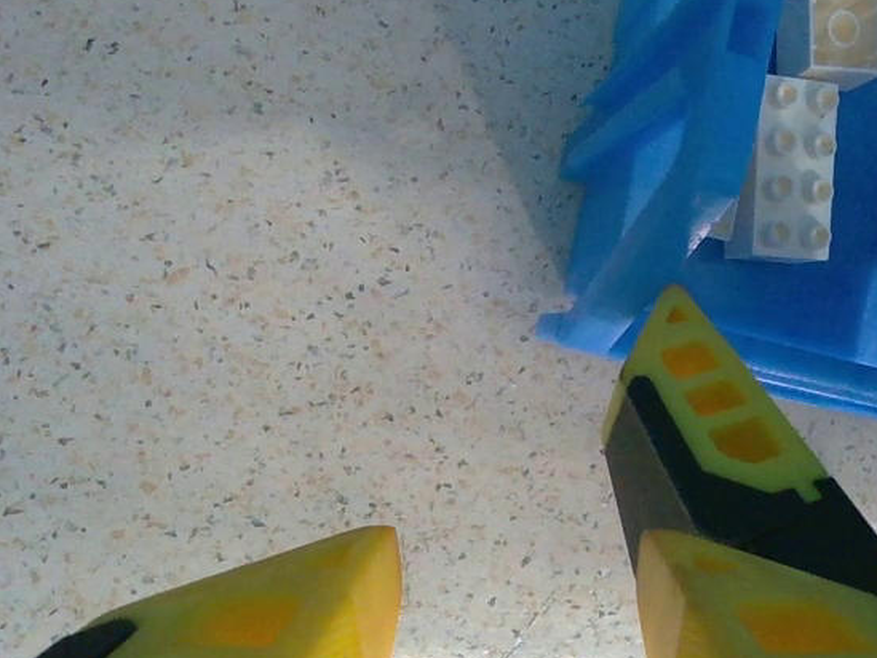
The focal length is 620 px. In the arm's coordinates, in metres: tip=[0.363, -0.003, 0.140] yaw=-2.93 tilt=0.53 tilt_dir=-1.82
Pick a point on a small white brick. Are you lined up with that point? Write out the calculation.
Small white brick: pixel (831, 39)
Going straight down, the gripper lands at: (429, 430)
Offset right in the image ≈ 0.139 m
Offset up in the image ≈ 0.138 m
Image right, in the arm's axes = (cos(yaw), sin(yaw)) = (cos(-2.93), sin(-2.93)) = (-0.978, -0.210)
Image up, in the arm's axes = (-sin(yaw), cos(yaw)) = (0.210, -0.978)
Move = offset right × image right + offset up × image up = 0.139 × (-0.978, -0.210) + 0.138 × (0.210, -0.978) = (-0.107, -0.164) m
Target = tip + move = (0.363, -0.003) + (-0.107, -0.164) = (0.256, -0.167) m
Distance to move = √((-0.107)² + (-0.164)²) = 0.196 m
Lined up (within 0.02 m)? 0.196 ≥ 0.02, so no
